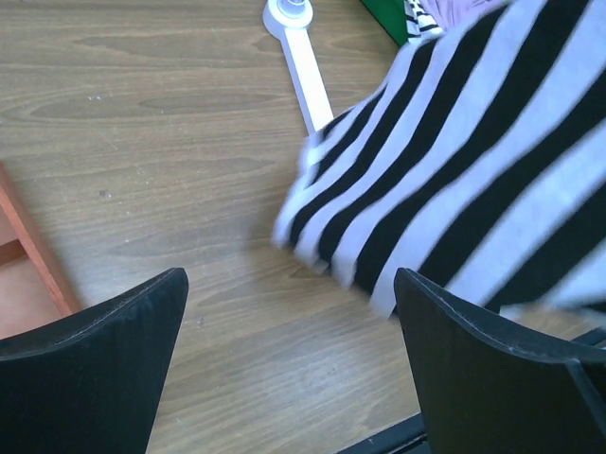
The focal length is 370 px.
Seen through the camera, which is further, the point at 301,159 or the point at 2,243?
the point at 301,159

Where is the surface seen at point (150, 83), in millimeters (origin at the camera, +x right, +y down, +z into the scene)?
(-165, -157, 391)

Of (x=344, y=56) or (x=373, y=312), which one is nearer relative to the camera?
(x=373, y=312)

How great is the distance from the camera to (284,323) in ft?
1.258

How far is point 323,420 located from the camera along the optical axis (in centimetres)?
37.5

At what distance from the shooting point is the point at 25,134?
33.8 centimetres

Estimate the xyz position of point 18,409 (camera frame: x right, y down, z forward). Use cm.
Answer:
(-5.0, 3.1, 6.4)

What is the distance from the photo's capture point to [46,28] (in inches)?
14.41

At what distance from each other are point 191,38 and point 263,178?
0.182 meters

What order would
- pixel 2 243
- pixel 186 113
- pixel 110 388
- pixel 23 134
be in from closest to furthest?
pixel 110 388 → pixel 2 243 → pixel 23 134 → pixel 186 113

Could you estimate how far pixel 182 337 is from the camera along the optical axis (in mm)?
347

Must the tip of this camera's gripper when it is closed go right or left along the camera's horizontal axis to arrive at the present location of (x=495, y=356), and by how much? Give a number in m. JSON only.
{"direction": "right", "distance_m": 0.044}

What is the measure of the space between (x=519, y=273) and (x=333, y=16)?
46.1 centimetres

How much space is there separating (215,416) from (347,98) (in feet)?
1.294

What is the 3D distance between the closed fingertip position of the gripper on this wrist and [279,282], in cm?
24.6

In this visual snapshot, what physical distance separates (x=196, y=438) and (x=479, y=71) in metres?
0.360

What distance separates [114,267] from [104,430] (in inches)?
11.04

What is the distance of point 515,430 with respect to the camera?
0.067 m

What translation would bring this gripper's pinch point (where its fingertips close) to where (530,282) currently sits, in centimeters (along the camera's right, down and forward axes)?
(10.8, 0.4, 1.6)

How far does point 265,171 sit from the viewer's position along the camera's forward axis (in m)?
0.414

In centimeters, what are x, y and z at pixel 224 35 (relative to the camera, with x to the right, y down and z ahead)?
(-9.5, -23.2, 43.6)

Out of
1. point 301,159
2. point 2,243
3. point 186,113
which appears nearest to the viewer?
point 2,243

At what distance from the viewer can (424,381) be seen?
11.6 cm

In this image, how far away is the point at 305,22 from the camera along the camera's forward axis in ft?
1.466

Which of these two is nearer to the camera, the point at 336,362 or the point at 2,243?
the point at 2,243

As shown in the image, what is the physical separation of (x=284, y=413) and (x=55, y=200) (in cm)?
29.5

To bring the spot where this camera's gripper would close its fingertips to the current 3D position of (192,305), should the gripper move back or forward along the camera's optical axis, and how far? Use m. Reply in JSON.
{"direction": "forward", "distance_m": 0.207}
